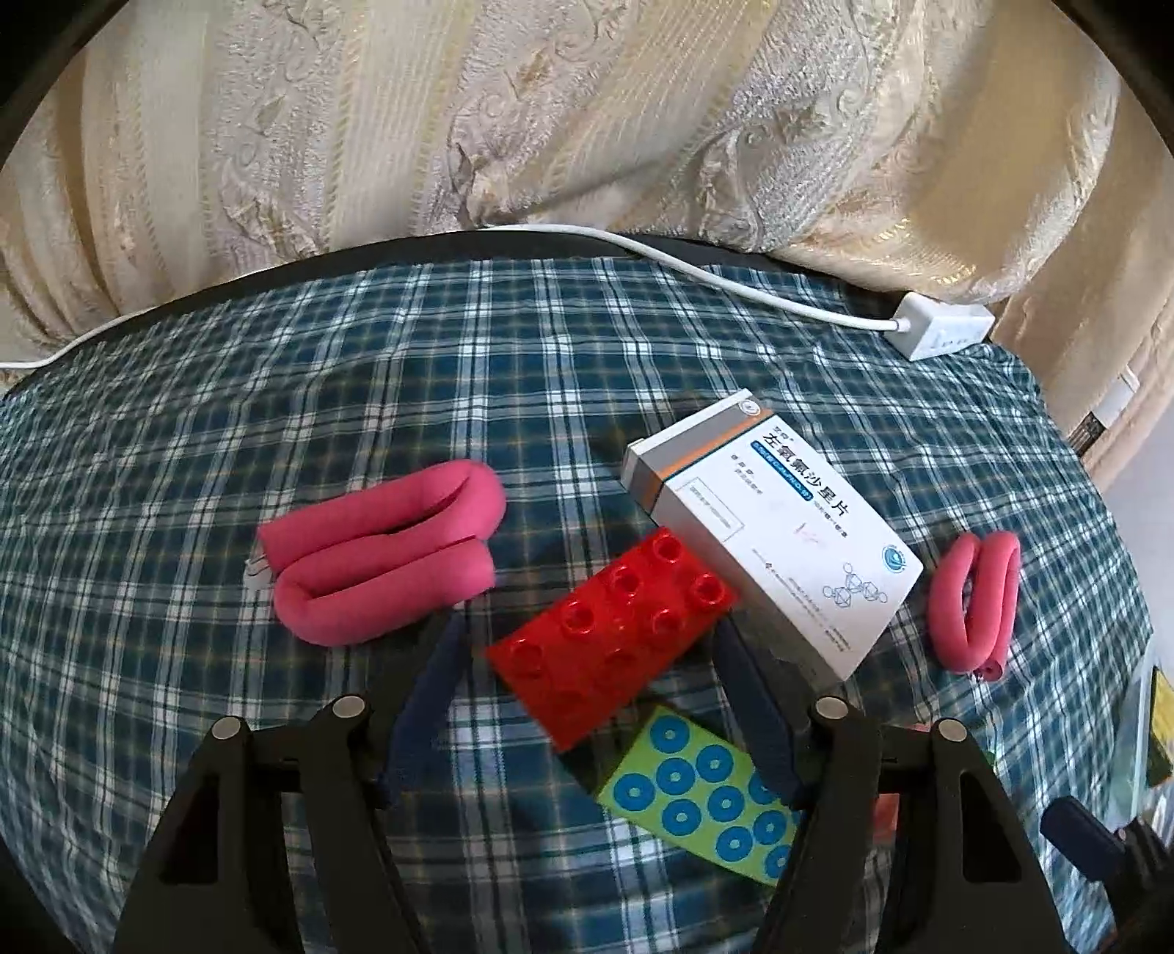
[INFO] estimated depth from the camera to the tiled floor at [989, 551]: Tiled floor not found
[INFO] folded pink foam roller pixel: [382, 557]
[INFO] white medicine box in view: Yes
